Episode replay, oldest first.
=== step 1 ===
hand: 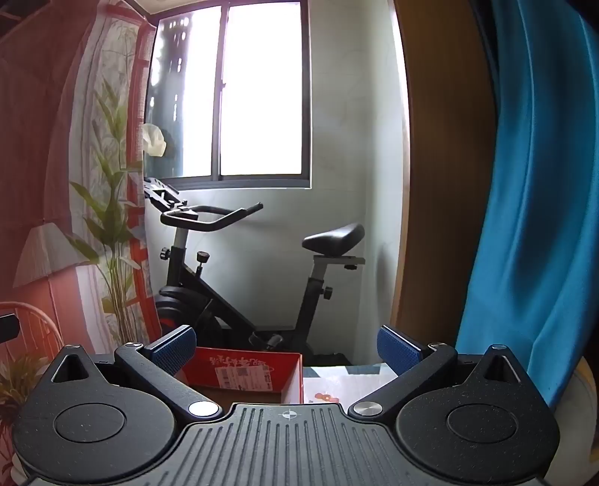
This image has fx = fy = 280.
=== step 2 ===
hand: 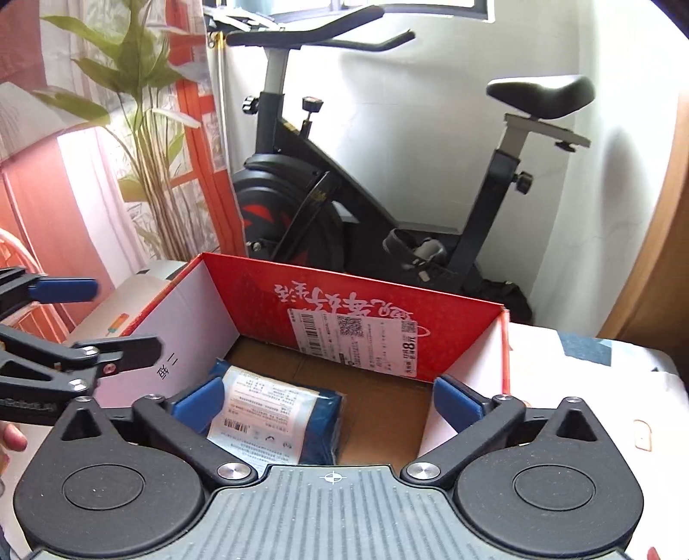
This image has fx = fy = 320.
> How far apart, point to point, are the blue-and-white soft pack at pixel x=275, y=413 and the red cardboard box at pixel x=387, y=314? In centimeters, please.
13.1 cm
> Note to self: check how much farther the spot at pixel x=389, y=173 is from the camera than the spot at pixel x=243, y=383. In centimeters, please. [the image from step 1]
29.2 cm
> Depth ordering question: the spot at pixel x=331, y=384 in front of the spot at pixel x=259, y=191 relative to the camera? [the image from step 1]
Yep
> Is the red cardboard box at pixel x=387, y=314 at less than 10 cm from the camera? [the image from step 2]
Nope
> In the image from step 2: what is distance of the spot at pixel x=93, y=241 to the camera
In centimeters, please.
44.7 cm
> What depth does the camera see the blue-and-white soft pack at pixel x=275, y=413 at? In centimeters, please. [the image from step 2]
26.5 cm
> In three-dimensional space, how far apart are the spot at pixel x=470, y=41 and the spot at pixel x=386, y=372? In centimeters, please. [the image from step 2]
91.6 cm
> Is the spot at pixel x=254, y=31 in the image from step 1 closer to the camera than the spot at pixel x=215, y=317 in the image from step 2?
Nope
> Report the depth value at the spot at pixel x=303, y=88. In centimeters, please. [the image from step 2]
89.6 cm
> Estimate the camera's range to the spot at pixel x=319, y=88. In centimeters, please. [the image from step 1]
117.1 cm
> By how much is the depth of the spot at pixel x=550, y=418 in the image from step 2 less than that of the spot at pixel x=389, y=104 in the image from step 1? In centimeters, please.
79.3 cm
